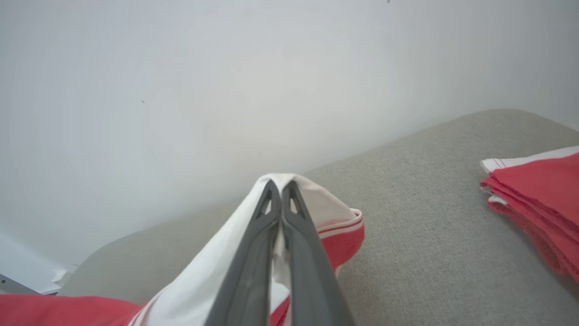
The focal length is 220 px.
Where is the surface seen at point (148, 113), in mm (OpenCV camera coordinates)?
(-351, -166, 545)

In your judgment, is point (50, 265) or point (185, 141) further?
point (50, 265)

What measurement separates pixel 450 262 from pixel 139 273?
1.610 ft

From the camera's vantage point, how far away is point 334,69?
482 mm

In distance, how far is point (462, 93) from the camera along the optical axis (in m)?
0.508

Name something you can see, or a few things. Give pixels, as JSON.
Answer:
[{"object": "garment", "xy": [330, 208]}]

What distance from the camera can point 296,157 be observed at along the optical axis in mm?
607

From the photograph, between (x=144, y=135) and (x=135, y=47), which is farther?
(x=144, y=135)

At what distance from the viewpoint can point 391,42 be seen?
17.79 inches

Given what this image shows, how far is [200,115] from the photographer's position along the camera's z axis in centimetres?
54.5

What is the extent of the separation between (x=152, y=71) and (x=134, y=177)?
12.83 inches

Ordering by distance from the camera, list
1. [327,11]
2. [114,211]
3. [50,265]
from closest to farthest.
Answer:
[327,11] → [114,211] → [50,265]

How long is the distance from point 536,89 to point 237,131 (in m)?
0.733

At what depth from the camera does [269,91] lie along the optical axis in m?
0.511

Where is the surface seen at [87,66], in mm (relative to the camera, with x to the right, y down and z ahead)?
(-458, -258, 481)

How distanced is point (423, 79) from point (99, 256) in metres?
0.917

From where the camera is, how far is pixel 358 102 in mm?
522

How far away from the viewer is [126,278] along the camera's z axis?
0.415 metres
